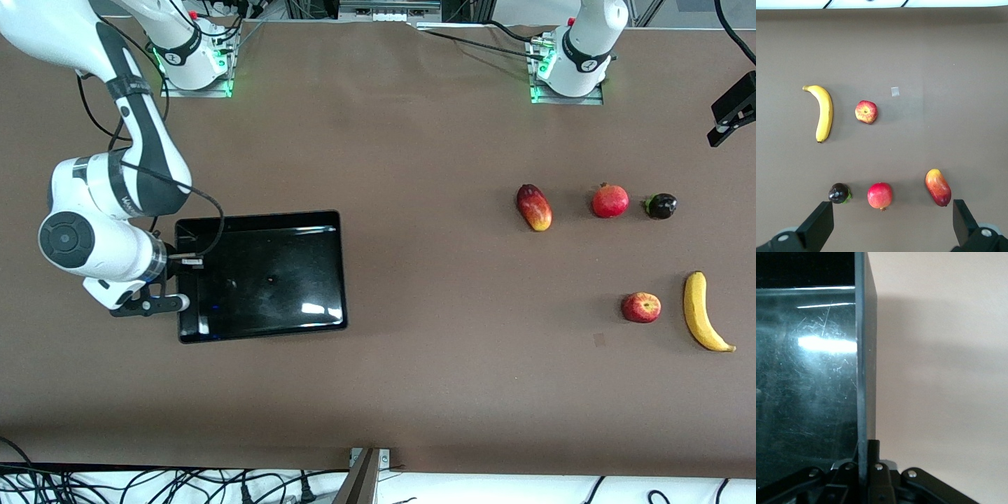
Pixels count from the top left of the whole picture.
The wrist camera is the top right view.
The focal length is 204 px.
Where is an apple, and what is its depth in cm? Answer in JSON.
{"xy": [867, 112], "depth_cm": 61.6}
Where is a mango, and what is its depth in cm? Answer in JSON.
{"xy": [938, 188], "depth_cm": 62.3}
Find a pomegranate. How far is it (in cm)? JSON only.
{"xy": [879, 195], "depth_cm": 61.1}
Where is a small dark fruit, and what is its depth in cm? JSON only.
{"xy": [839, 193], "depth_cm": 62.4}
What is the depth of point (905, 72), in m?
0.674
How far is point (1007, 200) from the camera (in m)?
0.680
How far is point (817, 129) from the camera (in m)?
0.670
